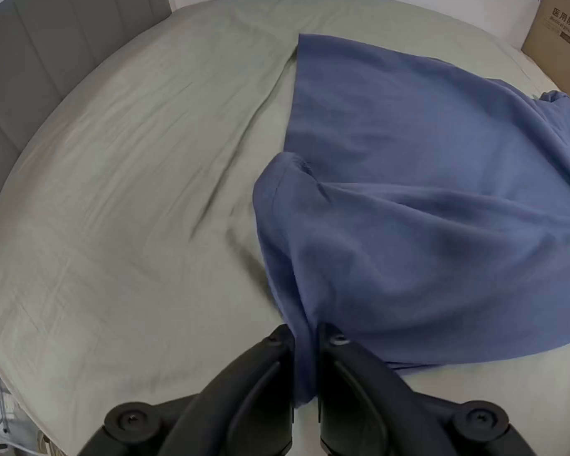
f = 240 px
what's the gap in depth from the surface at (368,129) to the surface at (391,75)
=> It's 31 millimetres farther away.
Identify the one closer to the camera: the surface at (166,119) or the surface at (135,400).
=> The surface at (135,400) is closest.
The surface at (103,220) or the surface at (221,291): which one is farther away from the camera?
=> I think the surface at (103,220).
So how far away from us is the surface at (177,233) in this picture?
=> I'd say 148 millimetres.
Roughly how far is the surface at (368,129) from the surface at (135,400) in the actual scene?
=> About 259 millimetres.
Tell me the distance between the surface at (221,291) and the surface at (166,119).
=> roughly 187 millimetres
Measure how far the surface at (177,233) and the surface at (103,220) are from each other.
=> Roughly 81 millimetres.
